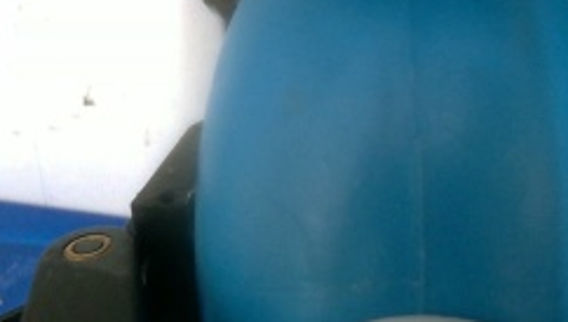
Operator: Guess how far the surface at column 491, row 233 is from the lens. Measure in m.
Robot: Approx. 0.062 m.
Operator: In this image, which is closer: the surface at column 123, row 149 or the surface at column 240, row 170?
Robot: The surface at column 240, row 170.
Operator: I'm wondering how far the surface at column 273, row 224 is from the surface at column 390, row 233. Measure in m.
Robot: Approx. 0.015 m.
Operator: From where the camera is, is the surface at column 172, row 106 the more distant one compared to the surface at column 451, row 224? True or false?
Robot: True.
